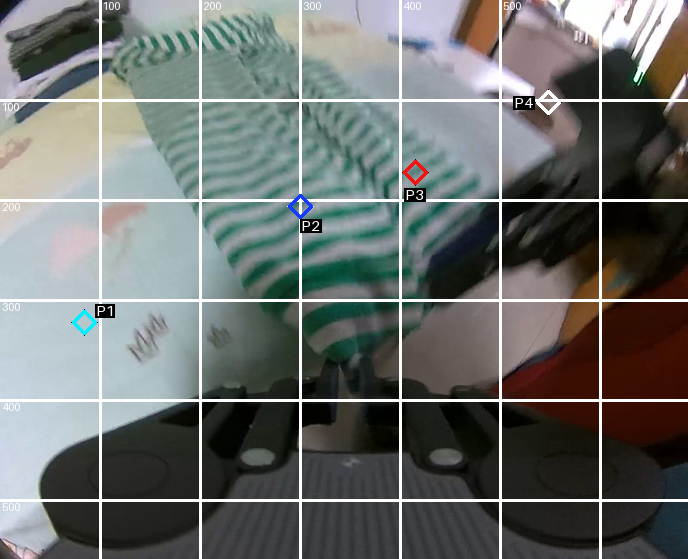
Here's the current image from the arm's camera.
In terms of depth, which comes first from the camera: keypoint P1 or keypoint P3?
keypoint P1
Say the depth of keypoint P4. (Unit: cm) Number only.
194
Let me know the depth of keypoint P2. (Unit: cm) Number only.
22
